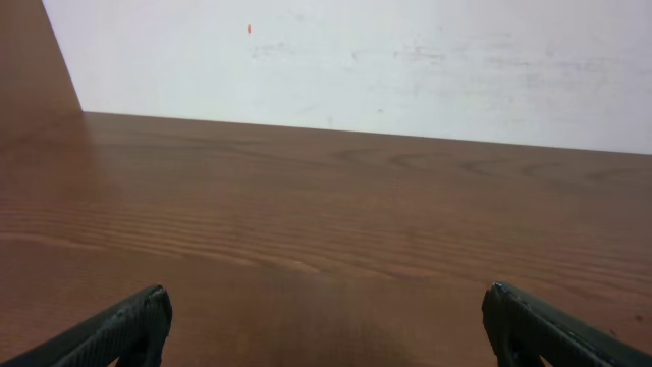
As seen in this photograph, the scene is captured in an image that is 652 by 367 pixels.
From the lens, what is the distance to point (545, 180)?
1.591ft

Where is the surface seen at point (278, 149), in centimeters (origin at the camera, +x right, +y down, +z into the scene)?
(-8.1, -5.7, 54.0)

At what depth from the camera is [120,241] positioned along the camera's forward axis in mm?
354

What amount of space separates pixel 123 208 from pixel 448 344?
15.21 inches

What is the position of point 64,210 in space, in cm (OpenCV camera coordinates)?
(-31.9, 3.2, 39.5)

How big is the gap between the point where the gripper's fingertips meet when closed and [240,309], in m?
0.219

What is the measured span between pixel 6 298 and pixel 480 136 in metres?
0.642

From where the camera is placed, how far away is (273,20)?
0.510 meters

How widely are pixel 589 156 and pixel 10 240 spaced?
32.22 inches

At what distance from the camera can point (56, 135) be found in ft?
1.853

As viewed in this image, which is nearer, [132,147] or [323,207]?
[323,207]

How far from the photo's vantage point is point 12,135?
1.778 ft

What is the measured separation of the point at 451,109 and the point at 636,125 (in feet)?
0.976

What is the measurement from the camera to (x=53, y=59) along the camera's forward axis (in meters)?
0.578

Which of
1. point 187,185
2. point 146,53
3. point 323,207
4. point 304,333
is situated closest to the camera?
point 304,333

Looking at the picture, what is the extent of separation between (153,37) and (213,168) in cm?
25.9

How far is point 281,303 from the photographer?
11.58 inches

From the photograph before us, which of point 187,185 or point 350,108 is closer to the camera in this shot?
point 187,185

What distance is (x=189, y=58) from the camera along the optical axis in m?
0.556

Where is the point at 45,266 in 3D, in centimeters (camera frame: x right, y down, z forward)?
(-27.8, 8.1, 32.1)

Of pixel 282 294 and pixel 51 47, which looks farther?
pixel 51 47

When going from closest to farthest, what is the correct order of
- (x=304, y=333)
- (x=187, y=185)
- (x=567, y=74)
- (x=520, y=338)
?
(x=520, y=338) < (x=304, y=333) < (x=187, y=185) < (x=567, y=74)

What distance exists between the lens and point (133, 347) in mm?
81

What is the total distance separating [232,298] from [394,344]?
5.72 inches

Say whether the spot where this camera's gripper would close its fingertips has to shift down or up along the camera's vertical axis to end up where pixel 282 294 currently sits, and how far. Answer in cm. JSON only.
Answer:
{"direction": "down", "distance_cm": 6.7}

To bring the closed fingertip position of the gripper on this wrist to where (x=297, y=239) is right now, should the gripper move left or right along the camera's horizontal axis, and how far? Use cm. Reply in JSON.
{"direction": "left", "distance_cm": 3.3}

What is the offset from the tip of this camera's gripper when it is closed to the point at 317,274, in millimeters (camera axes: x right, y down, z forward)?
(-10, 54, 227)
